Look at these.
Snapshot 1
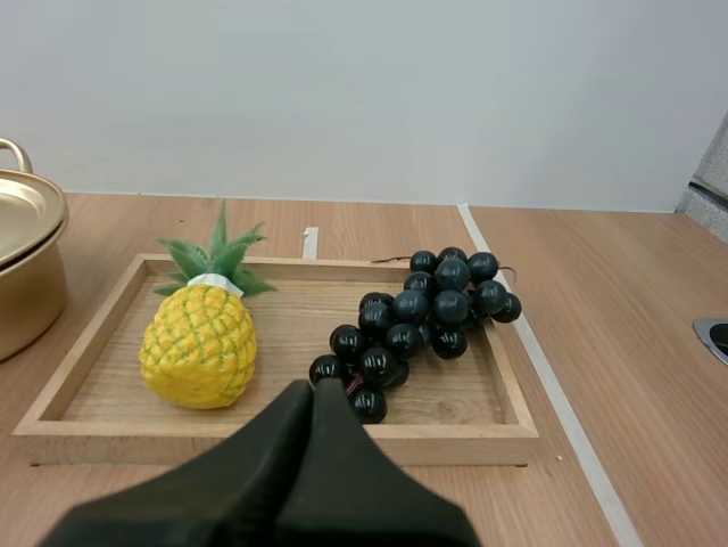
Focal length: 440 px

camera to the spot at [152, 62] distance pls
Roughly 395 millimeters
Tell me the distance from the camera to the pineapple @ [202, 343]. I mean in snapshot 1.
Roughly 214 millimeters
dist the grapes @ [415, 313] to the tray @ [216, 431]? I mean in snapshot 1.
Roughly 122 millimeters
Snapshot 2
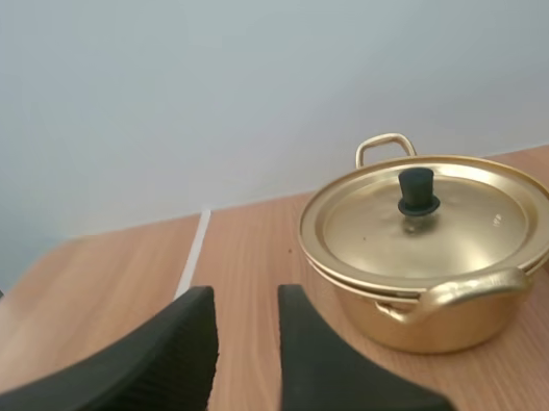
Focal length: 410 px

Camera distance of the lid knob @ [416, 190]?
Roughly 263 millimeters
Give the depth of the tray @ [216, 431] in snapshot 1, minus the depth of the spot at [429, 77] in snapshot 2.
-211 millimeters
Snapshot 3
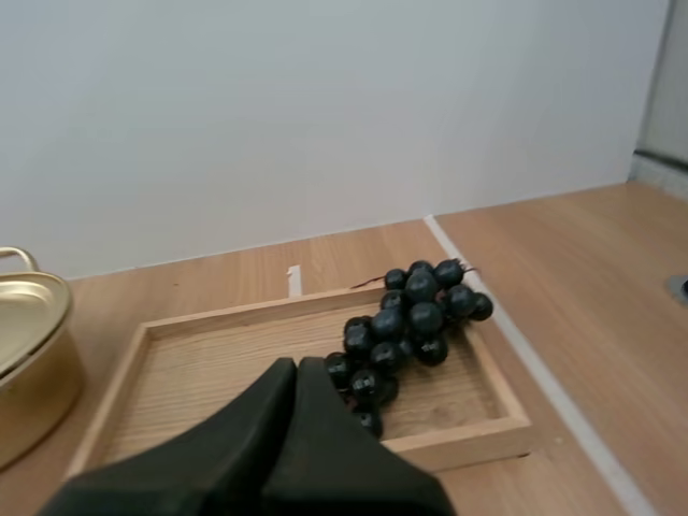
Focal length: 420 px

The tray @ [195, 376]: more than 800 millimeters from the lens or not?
No
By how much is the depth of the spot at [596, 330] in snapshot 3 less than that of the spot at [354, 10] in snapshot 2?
102 millimeters
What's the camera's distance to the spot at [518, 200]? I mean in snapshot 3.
Roughly 502 millimeters
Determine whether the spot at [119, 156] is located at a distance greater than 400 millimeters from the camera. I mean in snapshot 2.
Yes
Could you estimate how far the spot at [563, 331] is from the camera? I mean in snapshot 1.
Roughly 326 millimeters
